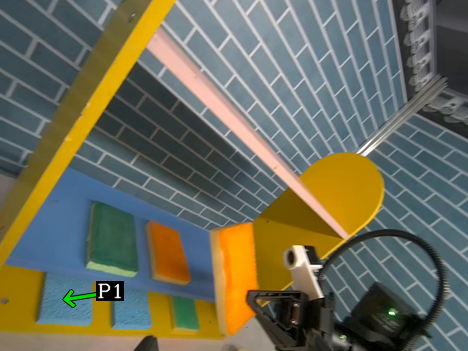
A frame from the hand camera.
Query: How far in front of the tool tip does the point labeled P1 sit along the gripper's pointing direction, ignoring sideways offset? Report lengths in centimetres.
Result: I'd say 23.4 cm.
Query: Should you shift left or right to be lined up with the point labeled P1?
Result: Confirmed: left.
